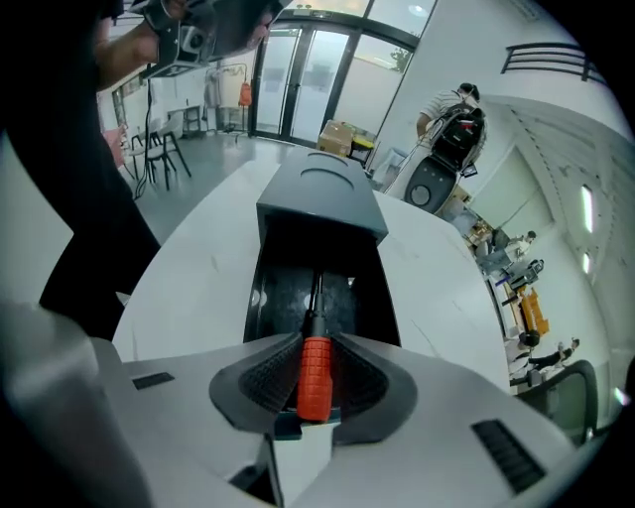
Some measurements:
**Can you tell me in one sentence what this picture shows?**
A gripper holds a red-handled tool over an open dark box on a white round-edged table, in a bright room with glass doors and several people around.

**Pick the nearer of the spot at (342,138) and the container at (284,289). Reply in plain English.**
Of the two, the spot at (342,138) and the container at (284,289), the one nearest the camera is the container at (284,289).

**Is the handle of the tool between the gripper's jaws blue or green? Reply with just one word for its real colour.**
Red

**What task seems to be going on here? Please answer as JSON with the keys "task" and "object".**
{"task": "putting a tool into or taking it out of an open dark box", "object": "red-handled tool that looks like a screwdriver"}

